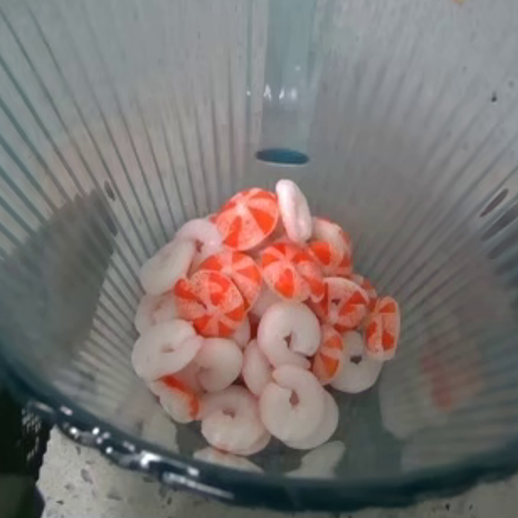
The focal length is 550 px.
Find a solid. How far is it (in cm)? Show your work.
Pixel: (263, 332)
Endpoints: (258, 343), (317, 320)
Size in pixels = sqrt((317 - 258)**2 + (343 - 320)**2) = 63 px
Physical size ~ 1.4 cm
Distance from the camera = focal length * physical size / size in pixels = 550 * 1.4 / 63 = 12.2 cm
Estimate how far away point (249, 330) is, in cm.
12.4
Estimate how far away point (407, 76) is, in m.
0.13
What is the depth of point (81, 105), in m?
0.11
